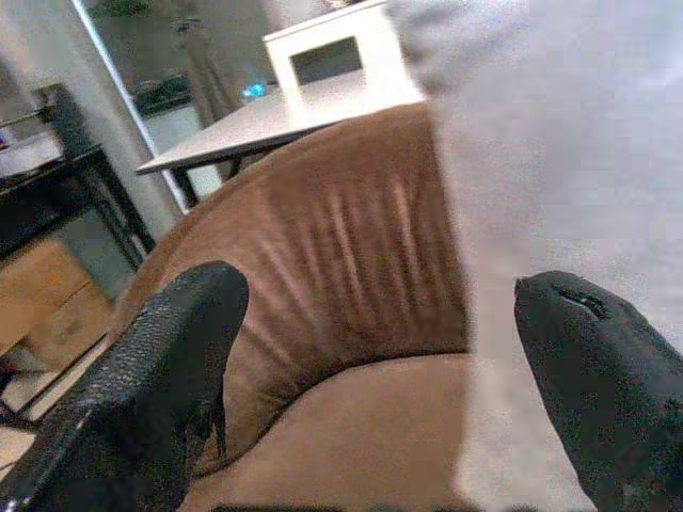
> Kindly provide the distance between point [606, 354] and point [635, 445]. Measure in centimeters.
About 1.4 cm.
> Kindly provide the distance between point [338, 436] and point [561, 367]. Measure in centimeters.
About 58.1 cm.
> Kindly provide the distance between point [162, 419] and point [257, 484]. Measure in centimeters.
About 60.3 cm.
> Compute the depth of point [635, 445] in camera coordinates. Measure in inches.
It's 2.5 in away.
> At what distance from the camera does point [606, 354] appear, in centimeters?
7.0 cm.
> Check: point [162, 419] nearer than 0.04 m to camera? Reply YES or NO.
NO
